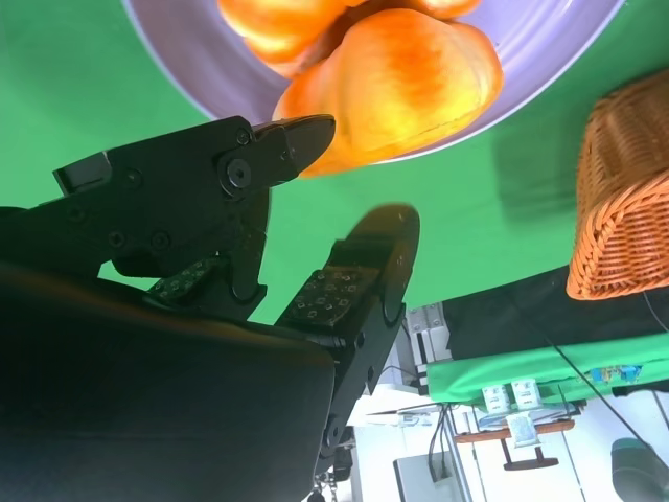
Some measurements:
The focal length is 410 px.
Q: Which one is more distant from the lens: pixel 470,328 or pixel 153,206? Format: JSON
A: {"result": "pixel 470,328"}
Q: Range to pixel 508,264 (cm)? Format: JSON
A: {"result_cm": 45.8}
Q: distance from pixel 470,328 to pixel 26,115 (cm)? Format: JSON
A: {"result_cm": 79.6}
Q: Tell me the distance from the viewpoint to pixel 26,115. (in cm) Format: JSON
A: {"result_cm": 21.2}
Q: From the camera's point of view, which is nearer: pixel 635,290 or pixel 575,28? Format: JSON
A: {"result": "pixel 575,28"}
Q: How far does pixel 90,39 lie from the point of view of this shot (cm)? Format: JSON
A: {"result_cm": 18.0}
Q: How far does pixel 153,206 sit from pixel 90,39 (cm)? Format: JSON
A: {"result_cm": 13.9}
